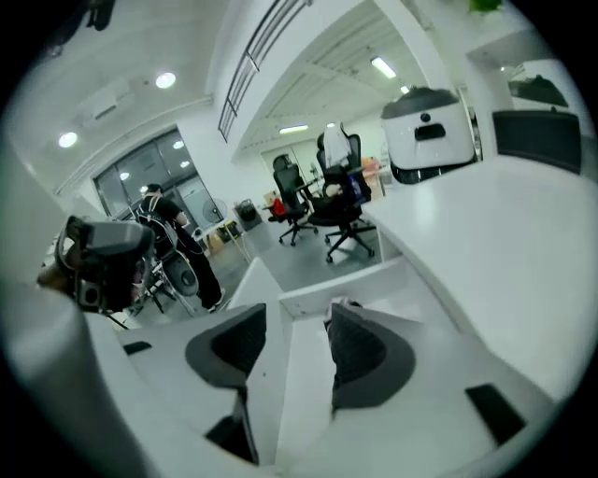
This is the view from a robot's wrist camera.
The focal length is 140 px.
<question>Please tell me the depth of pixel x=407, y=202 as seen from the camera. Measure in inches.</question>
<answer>Around 6.8 inches.</answer>
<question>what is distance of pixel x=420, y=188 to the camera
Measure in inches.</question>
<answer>Somewhere near 7.5 inches.</answer>
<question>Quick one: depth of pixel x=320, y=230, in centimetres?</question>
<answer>Estimated at 200.9 centimetres.</answer>
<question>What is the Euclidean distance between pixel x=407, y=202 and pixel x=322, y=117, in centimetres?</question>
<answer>Somewhere around 567.9 centimetres.</answer>
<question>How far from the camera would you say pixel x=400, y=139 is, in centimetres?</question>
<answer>It's 57.4 centimetres away.</answer>
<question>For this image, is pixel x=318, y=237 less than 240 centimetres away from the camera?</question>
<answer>yep</answer>
